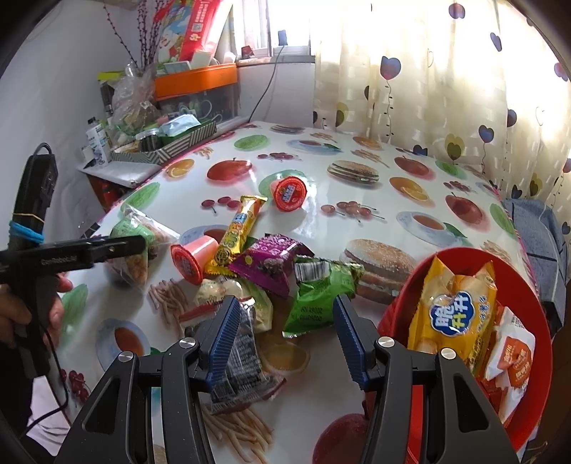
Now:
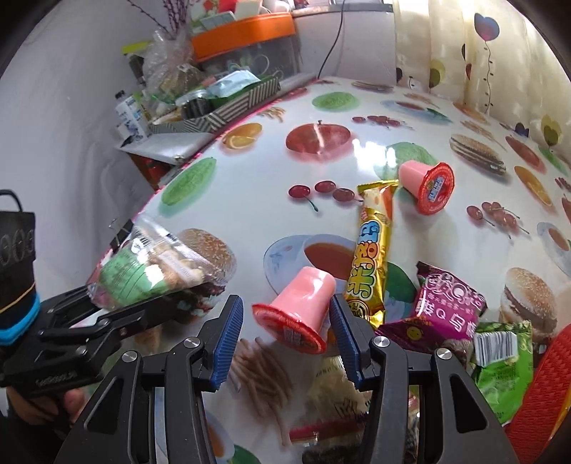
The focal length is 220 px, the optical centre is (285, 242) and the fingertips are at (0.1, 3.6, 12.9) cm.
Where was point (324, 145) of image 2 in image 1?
[231, 174]
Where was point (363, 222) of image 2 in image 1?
[236, 214]
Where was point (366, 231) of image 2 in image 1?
[238, 217]
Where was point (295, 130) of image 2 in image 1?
[215, 165]
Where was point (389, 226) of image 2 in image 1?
[253, 218]
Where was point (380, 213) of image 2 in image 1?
[249, 211]
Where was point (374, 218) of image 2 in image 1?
[245, 212]
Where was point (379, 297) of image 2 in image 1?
[237, 247]
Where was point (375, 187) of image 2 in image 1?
[252, 197]
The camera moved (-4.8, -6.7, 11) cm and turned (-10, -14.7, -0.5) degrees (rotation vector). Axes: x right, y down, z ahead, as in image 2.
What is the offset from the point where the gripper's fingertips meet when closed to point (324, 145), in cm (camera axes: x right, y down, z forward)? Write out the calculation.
Same point in image 1: (231, 174)
Lens distortion: too large to triangulate
Depth ≈ 24.3 cm
Right of the camera ≈ 4.8 cm
Down from the camera ≈ -11.8 cm
Offset = (right, down, depth) - fingertips = (4.8, -11.8, 24.3) - (0.1, 3.6, 12.9) = (4.7, -15.4, 11.4) cm
If I closed now, would that point be between the fingertips? no
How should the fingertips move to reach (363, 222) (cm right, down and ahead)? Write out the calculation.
Same point in image 1: (236, 214)
Lens distortion: too large to triangulate
Depth ≈ 14.6 cm
Right of the camera ≈ 5.5 cm
Down from the camera ≈ -1.4 cm
Offset = (right, down, depth) - fingertips = (5.5, -1.4, 14.6) - (0.1, 3.6, 12.9) = (5.4, -5.0, 1.7) cm
If I closed now, would that point be between the fingertips? no
